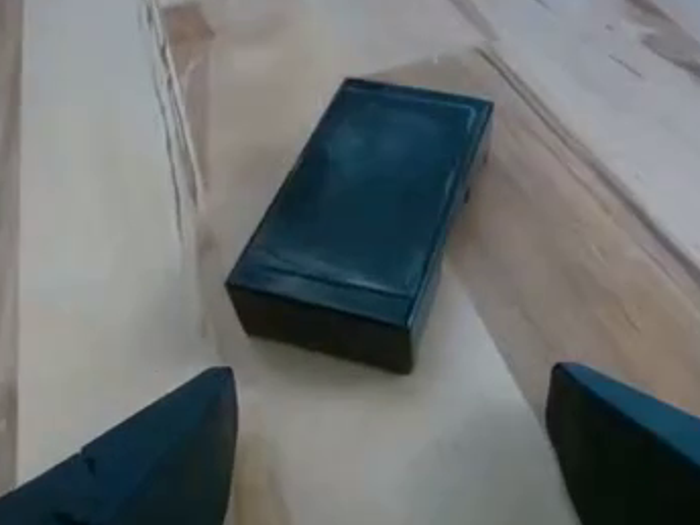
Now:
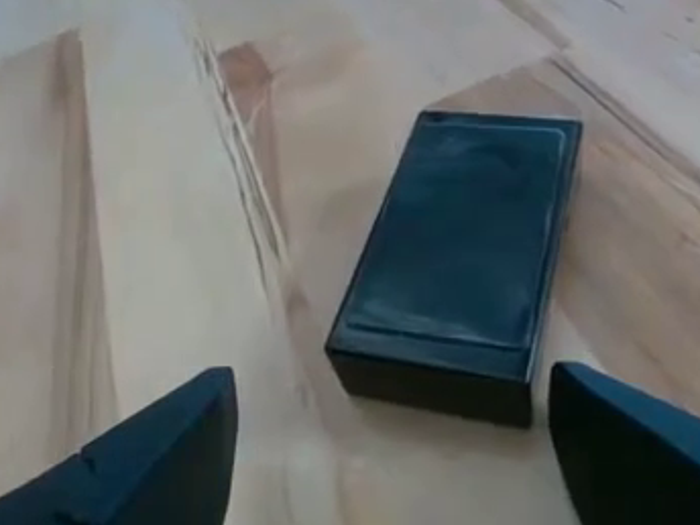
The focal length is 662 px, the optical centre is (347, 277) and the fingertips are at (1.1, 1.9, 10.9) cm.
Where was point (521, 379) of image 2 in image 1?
[404, 324]
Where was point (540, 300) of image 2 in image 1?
[431, 254]
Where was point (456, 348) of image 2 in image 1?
[349, 293]
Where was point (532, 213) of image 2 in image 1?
[436, 179]
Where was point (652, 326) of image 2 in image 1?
[534, 292]
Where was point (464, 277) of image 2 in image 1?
[365, 229]
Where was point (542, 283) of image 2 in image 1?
[435, 240]
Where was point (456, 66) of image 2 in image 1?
[390, 45]
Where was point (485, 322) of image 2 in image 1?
[379, 271]
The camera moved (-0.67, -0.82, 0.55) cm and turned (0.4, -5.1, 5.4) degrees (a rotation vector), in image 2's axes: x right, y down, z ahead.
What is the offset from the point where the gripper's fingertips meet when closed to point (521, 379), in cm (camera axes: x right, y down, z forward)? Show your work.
Match in image 1: (404, 324)
Lens distortion: small
Without the rotation = (404, 324) rotated by (-0.4, 5.1, -5.4) degrees = (468, 321)
Disparity in y = 321 - 379 = -58 px
Pixels from centre = 321 - 277 = 44 px
Depth = (focal length * move down - pixels from centre * move ahead) / disparity = (662 * (-0.82) - 44 * 0.55) / (-58) = (-542.84 - 24.2) / (-58) = -567.04 / (-58) = 9.8 cm
Right of the camera = (x - centre x) * depth / focal length = (521 - 347) * 9.8 / 662 = 2.6 cm
Down from the camera = (y - centre y) * depth / focal length = (379 - 277) * 9.8 / 662 = 1.5 cm
Offset = (right, down, depth) - fingertips = (2.6, 1.5, 9.8) - (1.1, 1.9, 10.9) = (1.5, -0.4, -1.1) cm
Between the fingers? yes
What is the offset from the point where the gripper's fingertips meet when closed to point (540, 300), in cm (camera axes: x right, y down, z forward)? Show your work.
Match in image 1: (431, 254)
Lens distortion: small
Without the rotation = (431, 254) rotated by (-0.4, 5.1, -5.4) degrees = (489, 248)
Disparity in y = 248 - 300 = -52 px
Pixels from centre = 248 - 277 = -29 px
Depth = (focal length * move down - pixels from centre * move ahead) / disparity = (662 * (-0.82) - (-29) * 0.55) / (-52) = (-542.84 - (-15.95)) / (-52) = -526.89 / (-52) = 10.1 cm
Right of the camera = (x - centre x) * depth / focal length = (540 - 347) * 10.1 / 662 = 2.9 cm
Down from the camera = (y - centre y) * depth / focal length = (300 - 277) * 10.1 / 662 = 0.4 cm
Offset = (right, down, depth) - fingertips = (2.9, 0.4, 10.1) - (1.1, 1.9, 10.9) = (1.8, -1.5, -0.8) cm
Between the fingers? maybe
